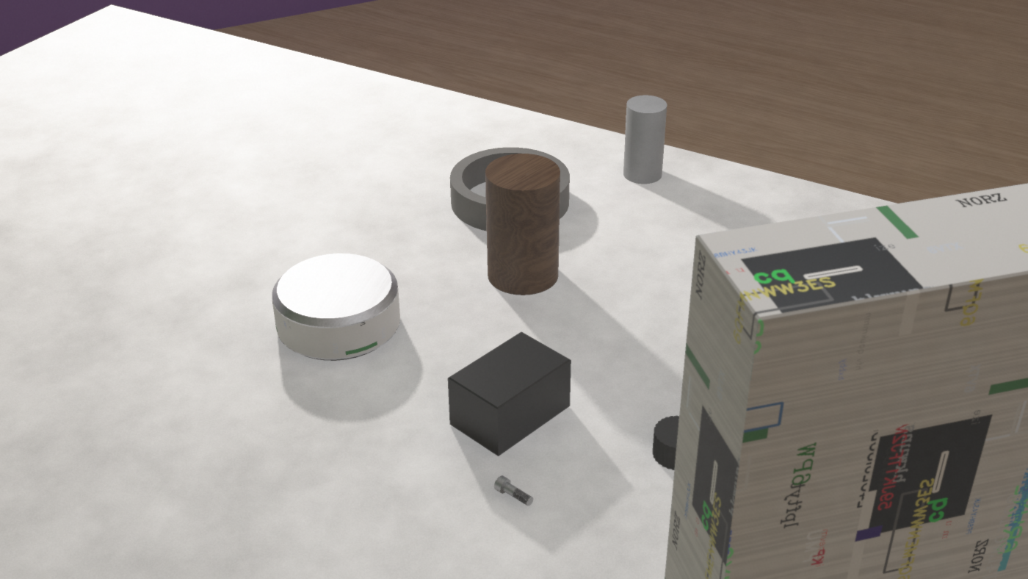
line length the box at pixel (x=509, y=392) to the cylinder at pixel (x=645, y=139) (cm) = 33.2
nearer of the cylinder at pixel (x=645, y=139) and the box at pixel (x=509, y=392) = box
far object the point at (x=687, y=575) vs the can at pixel (x=336, y=306) = can at pixel (x=336, y=306)
